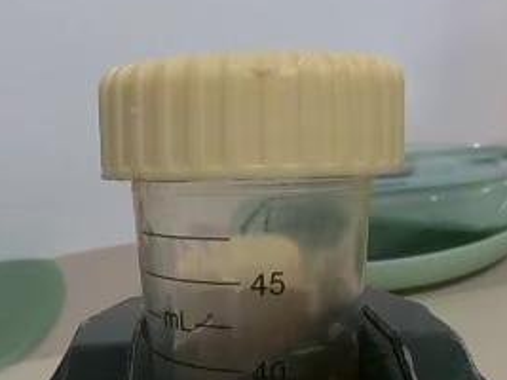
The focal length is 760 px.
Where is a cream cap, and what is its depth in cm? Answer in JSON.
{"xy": [276, 114], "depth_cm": 7.0}
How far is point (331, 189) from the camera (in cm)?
7.5
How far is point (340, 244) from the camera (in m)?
0.078
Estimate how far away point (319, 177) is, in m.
0.073
